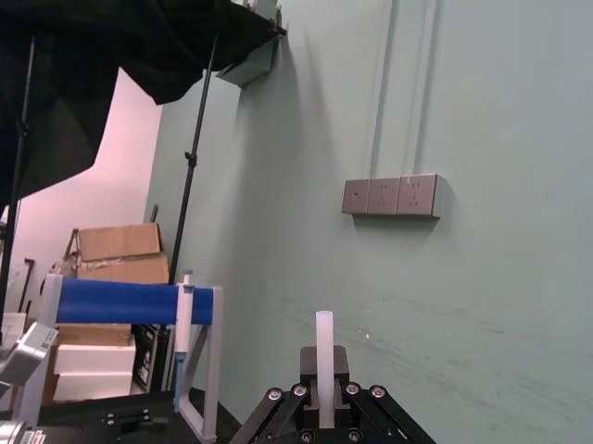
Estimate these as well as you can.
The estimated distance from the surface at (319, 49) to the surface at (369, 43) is 0.231 meters.
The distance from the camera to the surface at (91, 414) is 0.696 meters.
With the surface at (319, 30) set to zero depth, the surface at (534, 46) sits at -0.529 meters.
